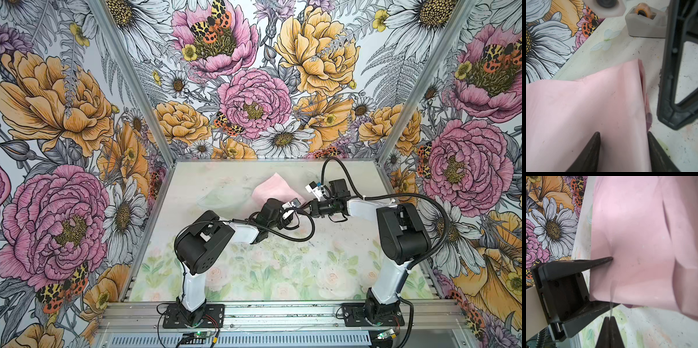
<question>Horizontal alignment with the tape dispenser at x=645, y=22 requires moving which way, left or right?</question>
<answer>Right.</answer>
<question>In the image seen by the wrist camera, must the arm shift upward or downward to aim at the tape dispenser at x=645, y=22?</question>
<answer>Up.</answer>
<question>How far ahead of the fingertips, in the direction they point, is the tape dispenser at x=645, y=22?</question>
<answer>0.201 metres.</answer>
